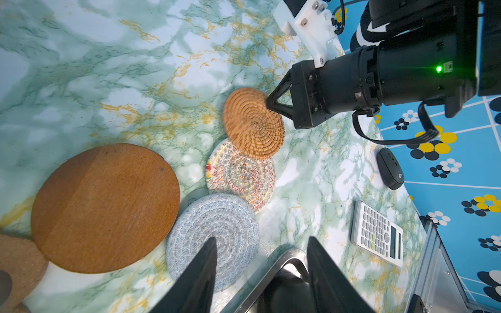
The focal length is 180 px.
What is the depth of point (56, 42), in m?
0.175
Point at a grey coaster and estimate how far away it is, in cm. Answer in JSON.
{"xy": [220, 215], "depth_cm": 22.2}
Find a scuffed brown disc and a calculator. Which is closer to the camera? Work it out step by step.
Scuffed brown disc: pixel (107, 203), depth: about 16.6 cm
Calculator: pixel (376, 234), depth: about 35.8 cm
Comparison: 16.6 < 35.8
Closer: scuffed brown disc
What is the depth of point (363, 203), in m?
0.355
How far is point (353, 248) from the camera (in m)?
0.339
